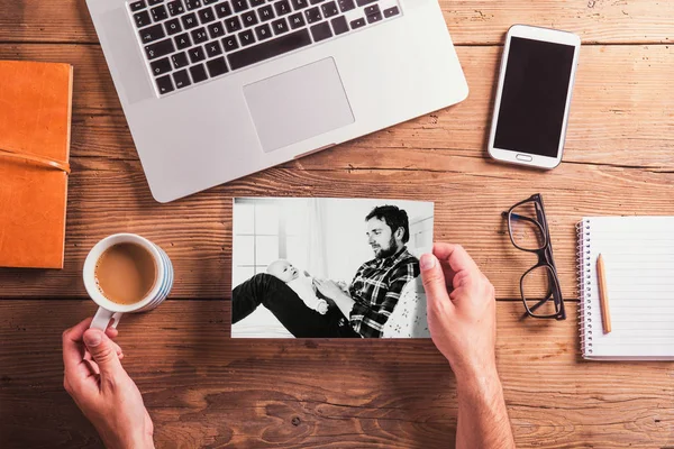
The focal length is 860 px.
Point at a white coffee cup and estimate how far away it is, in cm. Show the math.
Position in the image: (142, 304)
Opposite edges: (90, 326), (162, 249)
Span in pixels = sqrt((162 - 90)**2 + (326 - 249)**2) = 105 px
Real span ~ 10.3 cm
Distance from the camera = focal length * real span / span in pixels = 860 * 10.3 / 105 = 84.4 cm
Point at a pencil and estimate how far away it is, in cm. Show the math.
Position in the image: (603, 294)
Opposite edges: (600, 254), (607, 332)
Span in pixels = sqrt((607 - 600)**2 + (332 - 254)**2) = 78 px
Real span ~ 8.4 cm
Distance from the camera = focal length * real span / span in pixels = 860 * 8.4 / 78 = 92.6 cm
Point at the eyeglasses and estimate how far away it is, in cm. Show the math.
Position in the image: (545, 267)
Opposite edges: (525, 200), (548, 317)
Span in pixels = sqrt((548 - 525)**2 + (317 - 200)**2) = 119 px
Real span ~ 12.9 cm
Distance from the camera = focal length * real span / span in pixels = 860 * 12.9 / 119 = 93.2 cm
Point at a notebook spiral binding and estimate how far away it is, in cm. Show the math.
Position in the image: (584, 286)
Opposite edges: (583, 220), (586, 355)
Span in pixels = sqrt((586 - 583)**2 + (355 - 220)**2) = 135 px
Real span ~ 14.4 cm
Distance from the camera = focal length * real span / span in pixels = 860 * 14.4 / 135 = 91.7 cm
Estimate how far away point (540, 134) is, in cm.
91.6
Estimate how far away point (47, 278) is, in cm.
90.4
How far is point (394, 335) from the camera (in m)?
0.901
